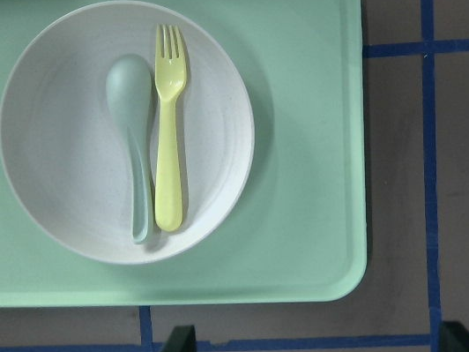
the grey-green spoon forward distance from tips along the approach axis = 17 centimeters.
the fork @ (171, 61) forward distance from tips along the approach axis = 18 centimeters.
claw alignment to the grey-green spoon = 14 centimeters to the left, then 12 centimeters up.
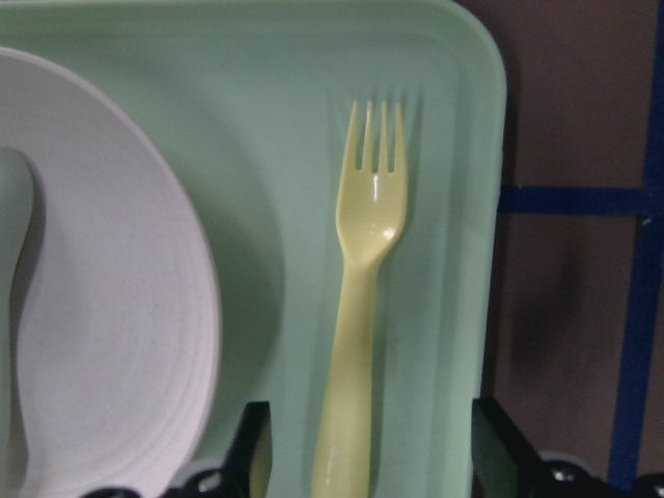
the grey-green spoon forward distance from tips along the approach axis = 4 centimeters.
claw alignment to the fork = 0 centimeters to the right, then 8 centimeters up.
